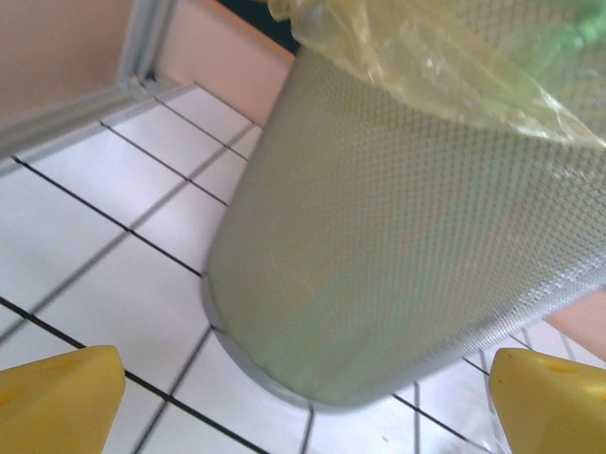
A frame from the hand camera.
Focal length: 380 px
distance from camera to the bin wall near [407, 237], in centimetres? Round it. 17 cm
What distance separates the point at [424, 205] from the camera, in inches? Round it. 6 in
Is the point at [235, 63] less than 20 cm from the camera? No
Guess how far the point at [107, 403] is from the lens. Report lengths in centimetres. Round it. 9 cm
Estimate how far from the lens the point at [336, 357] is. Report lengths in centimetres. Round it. 24 cm
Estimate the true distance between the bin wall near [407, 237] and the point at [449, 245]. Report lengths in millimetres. 18 mm
